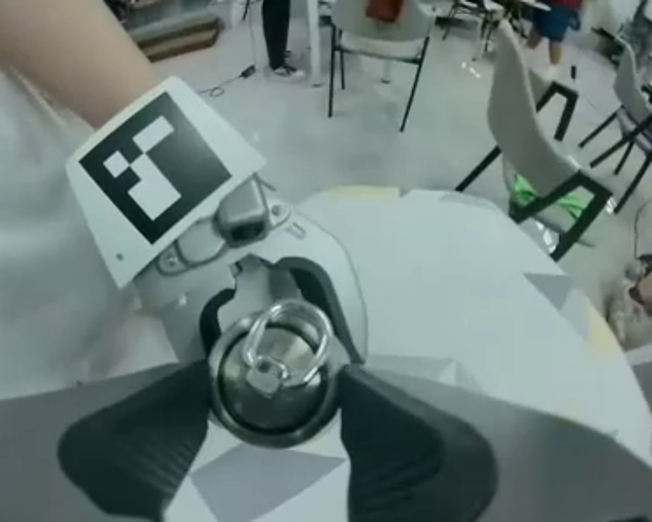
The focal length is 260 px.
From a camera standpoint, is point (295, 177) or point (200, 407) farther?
point (295, 177)

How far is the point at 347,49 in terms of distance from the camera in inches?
40.99

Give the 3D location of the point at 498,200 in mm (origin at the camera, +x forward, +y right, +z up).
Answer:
(1220, 879, 284)

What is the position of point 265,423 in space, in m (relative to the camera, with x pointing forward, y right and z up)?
(0.104, -0.024, -0.071)

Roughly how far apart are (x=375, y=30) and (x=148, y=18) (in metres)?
3.760

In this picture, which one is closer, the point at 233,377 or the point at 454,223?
the point at 233,377

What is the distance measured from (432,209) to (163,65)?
2877 millimetres

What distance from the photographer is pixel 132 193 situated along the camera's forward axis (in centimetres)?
9.3

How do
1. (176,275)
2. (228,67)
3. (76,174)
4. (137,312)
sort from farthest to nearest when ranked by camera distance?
(228,67) → (137,312) → (176,275) → (76,174)

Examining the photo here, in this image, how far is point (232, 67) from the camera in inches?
66.41

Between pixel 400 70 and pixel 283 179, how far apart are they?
133.6 centimetres

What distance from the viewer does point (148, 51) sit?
1843 mm

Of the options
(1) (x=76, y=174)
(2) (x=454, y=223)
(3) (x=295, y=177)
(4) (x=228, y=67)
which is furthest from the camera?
(4) (x=228, y=67)

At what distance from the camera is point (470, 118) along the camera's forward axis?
1457mm

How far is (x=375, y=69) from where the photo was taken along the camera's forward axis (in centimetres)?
164.5

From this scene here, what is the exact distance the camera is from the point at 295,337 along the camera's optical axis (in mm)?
111

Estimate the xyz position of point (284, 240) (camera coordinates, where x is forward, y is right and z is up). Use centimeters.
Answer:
(15.9, -2.5, 1.2)

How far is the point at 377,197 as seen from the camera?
29.8 centimetres

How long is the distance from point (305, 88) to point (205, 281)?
1.802m

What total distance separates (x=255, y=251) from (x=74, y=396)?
4.55 inches

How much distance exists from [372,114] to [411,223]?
1409 millimetres

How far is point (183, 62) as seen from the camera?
1.796 metres
